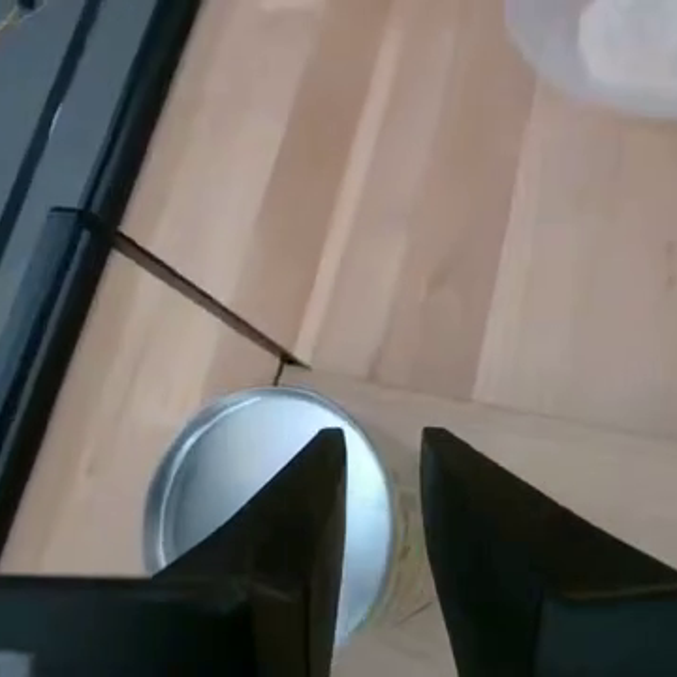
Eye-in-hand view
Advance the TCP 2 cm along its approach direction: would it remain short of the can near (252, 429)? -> Yes
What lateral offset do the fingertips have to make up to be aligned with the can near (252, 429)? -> 0.029 m left
